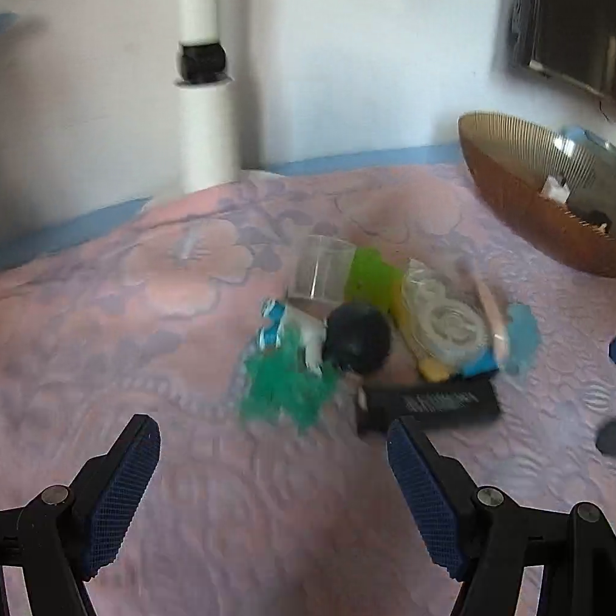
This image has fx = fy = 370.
The black ball at (358, 337) width?
approximately 3.3 cm
Estimate, in the real 3D scene, the distance from the light blue toy at (521, 336) to the black box at (430, 406).
approximately 8.0 cm
Measure how far the black ball at (358, 337) and the green toy at (284, 387) are from each other.
approximately 4.4 cm
What is the distance between the camera and the white pipe at (205, 56)?
approximately 20.5 cm
Give the depth of the pink quilted cloth at (62, 378) relative to the camera.
approximately 19.5 cm
